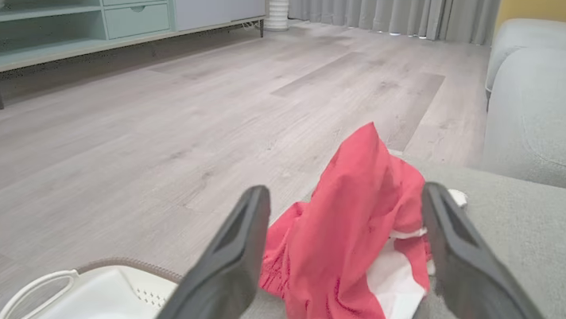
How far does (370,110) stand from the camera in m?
1.747

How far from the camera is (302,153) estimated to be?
4.445ft

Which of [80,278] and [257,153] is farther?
[257,153]

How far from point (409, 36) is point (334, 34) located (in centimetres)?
78.0

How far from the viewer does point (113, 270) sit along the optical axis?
0.666 metres

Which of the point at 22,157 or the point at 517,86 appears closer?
the point at 517,86

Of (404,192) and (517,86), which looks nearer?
(404,192)

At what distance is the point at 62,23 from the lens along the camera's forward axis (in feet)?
6.779

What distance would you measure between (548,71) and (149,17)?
197.7cm

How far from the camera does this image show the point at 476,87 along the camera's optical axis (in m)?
2.132

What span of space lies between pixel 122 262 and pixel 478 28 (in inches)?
144.64

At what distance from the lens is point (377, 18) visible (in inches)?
149.49

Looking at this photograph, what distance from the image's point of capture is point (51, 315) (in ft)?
1.991

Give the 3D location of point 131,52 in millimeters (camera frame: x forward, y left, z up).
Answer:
(2625, 949, 683)

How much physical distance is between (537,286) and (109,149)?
1354 millimetres

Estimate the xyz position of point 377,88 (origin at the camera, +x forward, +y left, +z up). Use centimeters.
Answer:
(207.2, -52.0, 38.8)

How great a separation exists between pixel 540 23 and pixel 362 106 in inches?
48.54

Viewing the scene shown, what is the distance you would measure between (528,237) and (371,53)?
2698 millimetres

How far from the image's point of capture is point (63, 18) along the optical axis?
2059 mm

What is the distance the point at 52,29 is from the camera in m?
2.052

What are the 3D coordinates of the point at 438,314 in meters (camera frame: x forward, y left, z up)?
(0.269, -0.114, -0.114)

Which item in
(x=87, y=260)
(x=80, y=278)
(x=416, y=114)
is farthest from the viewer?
(x=416, y=114)

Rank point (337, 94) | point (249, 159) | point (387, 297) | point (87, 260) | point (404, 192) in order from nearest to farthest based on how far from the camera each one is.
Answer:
point (387, 297) → point (404, 192) → point (87, 260) → point (249, 159) → point (337, 94)
